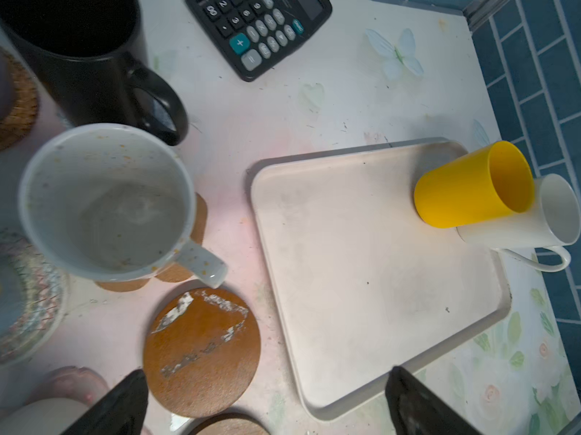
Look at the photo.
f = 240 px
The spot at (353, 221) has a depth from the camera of 331 mm.
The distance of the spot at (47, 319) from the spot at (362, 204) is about 350 mm.
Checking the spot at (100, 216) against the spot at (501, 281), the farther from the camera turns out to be the spot at (501, 281).
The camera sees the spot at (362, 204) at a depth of 342 mm.
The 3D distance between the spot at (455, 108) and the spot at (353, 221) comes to 322 mm.
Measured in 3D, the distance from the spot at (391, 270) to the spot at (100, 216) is 342 mm.
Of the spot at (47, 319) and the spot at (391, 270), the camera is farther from the spot at (391, 270).
